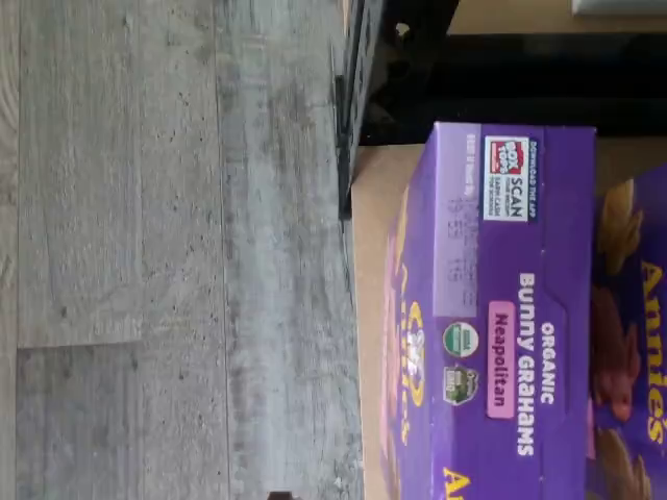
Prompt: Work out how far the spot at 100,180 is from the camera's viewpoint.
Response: 45.4 cm

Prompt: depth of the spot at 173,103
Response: 46.5 cm

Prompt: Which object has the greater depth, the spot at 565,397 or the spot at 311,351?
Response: the spot at 311,351

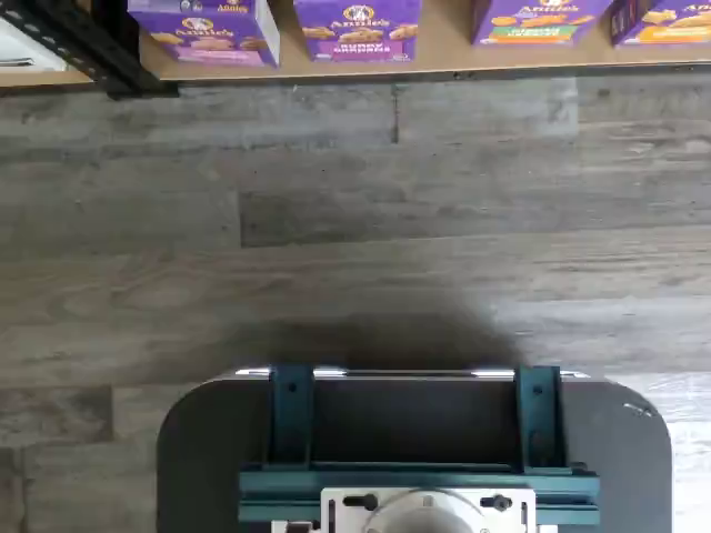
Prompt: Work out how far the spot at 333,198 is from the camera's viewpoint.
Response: 98.9 cm

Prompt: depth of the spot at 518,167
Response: 98.2 cm

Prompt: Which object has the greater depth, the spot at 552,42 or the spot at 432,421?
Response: the spot at 552,42

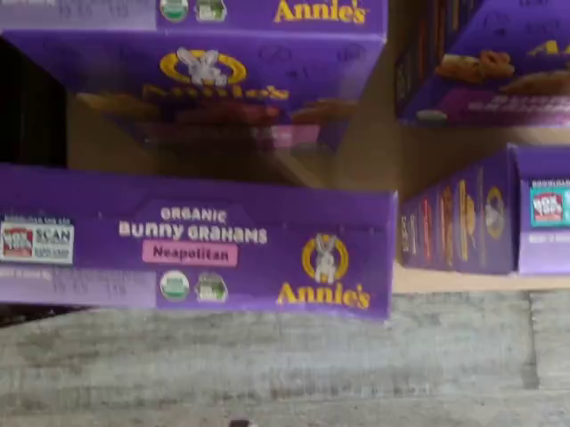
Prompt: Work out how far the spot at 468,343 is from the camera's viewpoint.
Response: 44.4 cm

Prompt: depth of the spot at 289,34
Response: 18.7 cm

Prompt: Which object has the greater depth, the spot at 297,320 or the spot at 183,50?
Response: the spot at 297,320

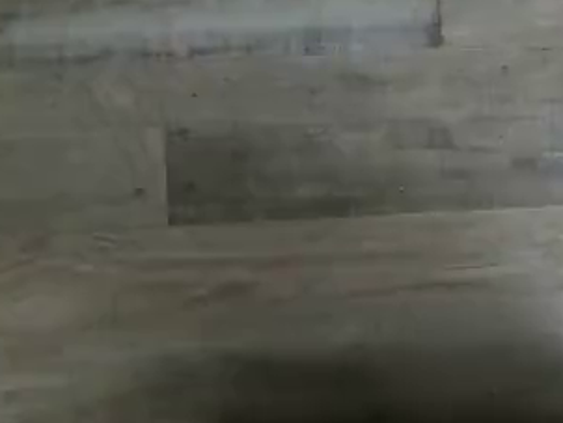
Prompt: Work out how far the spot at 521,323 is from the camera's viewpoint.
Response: 93.5 cm

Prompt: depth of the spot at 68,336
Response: 98.0 cm

